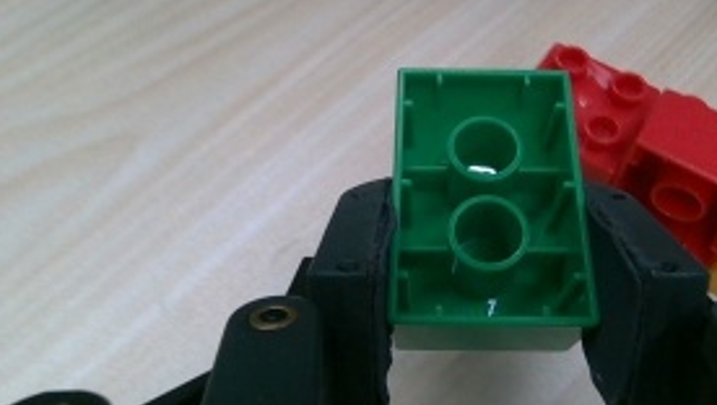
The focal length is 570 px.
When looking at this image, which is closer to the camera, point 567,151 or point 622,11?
point 567,151

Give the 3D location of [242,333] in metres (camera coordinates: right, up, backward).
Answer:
(-0.014, -0.016, -0.070)

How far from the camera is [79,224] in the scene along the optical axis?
6.30 inches

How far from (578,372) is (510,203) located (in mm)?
59

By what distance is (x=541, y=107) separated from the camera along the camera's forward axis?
0.351ft

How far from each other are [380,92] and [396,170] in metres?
0.08

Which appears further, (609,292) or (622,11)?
(622,11)

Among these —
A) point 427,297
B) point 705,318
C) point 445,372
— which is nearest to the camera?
point 705,318

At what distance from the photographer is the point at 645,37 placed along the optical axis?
6.84 inches

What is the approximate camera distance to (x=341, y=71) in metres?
0.18

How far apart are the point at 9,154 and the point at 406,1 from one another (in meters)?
0.13

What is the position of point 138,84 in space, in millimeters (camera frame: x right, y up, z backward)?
(-66, 36, -182)

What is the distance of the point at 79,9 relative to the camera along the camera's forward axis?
20.1 centimetres

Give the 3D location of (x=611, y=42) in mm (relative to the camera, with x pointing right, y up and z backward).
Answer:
(82, 52, -174)

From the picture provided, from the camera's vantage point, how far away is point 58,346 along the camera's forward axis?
0.14m

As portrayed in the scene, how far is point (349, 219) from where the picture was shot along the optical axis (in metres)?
0.09

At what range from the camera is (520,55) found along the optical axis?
0.17 metres

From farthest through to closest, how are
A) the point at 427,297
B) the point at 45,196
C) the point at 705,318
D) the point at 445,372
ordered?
the point at 45,196 → the point at 445,372 → the point at 427,297 → the point at 705,318

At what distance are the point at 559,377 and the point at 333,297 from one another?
0.250 ft

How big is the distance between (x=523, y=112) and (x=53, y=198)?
129 mm

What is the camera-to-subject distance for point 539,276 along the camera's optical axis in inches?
3.58

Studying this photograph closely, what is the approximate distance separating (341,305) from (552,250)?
0.04 m
